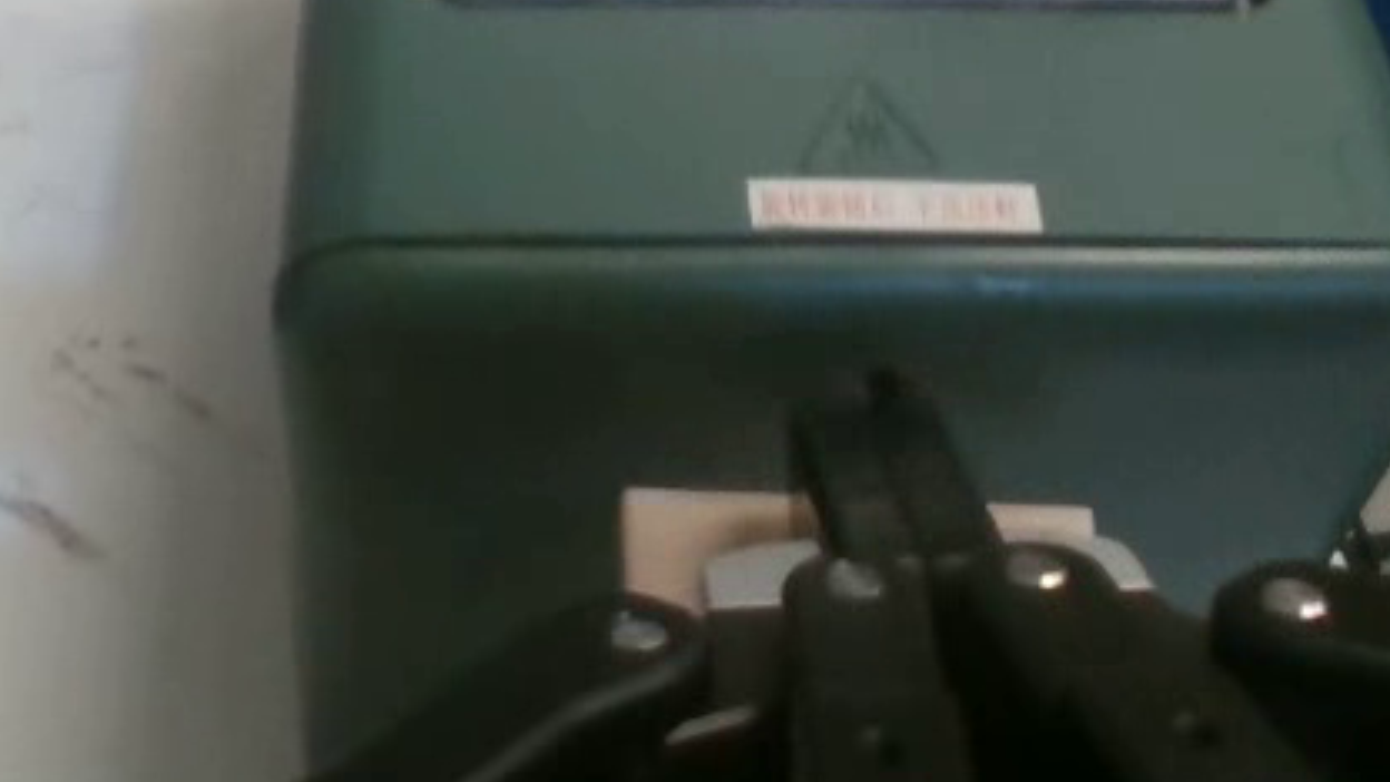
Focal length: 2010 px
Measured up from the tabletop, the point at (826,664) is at 20.2 cm.
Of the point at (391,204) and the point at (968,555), the point at (391,204) is lower.
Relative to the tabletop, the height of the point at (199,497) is 0.0 cm.
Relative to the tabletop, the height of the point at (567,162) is 15.6 cm.
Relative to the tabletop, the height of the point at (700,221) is 15.6 cm.
